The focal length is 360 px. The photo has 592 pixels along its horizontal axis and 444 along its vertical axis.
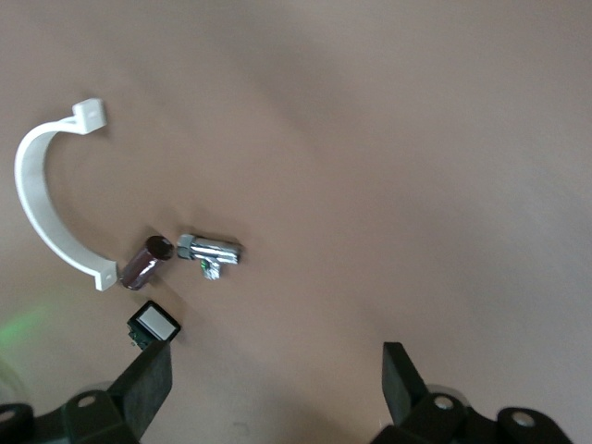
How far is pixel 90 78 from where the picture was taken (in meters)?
0.31

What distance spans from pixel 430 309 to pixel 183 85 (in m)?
0.29

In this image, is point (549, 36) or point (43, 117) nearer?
point (549, 36)

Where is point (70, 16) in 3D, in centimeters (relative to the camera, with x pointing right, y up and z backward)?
(-18.7, 17.2, -29.1)

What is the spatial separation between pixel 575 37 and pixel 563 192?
0.329 ft

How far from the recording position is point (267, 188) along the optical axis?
12.25 inches

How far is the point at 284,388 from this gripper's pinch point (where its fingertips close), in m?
0.28

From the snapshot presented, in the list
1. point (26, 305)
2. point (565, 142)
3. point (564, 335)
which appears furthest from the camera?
point (26, 305)

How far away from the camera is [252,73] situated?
274 millimetres

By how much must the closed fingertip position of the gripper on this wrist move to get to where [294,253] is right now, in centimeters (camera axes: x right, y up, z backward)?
(0.6, 3.6, -16.8)

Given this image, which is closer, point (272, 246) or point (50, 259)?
point (272, 246)

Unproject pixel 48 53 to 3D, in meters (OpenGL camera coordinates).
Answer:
(-0.218, 0.151, -0.310)

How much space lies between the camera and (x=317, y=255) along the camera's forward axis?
1.074ft

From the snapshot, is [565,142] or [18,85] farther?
[18,85]

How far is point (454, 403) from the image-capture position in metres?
0.10

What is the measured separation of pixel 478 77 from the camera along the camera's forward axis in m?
0.24

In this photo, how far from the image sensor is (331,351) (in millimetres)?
371

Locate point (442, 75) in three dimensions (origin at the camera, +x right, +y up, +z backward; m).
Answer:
(0.098, 0.103, -0.242)

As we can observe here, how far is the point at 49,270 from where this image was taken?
43.2cm

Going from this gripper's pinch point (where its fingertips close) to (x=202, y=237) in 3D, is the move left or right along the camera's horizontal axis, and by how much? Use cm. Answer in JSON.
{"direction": "left", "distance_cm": 8.5}

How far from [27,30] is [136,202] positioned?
0.17 m

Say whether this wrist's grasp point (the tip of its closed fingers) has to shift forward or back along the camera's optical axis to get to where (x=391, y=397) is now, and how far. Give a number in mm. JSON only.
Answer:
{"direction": "back", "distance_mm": 28}

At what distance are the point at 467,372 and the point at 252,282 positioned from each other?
0.736 ft

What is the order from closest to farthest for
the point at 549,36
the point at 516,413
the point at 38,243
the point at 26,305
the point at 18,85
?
the point at 516,413 < the point at 549,36 < the point at 18,85 < the point at 38,243 < the point at 26,305

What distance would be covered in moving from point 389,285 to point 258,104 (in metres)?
0.19

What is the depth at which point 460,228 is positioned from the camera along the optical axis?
0.28 metres
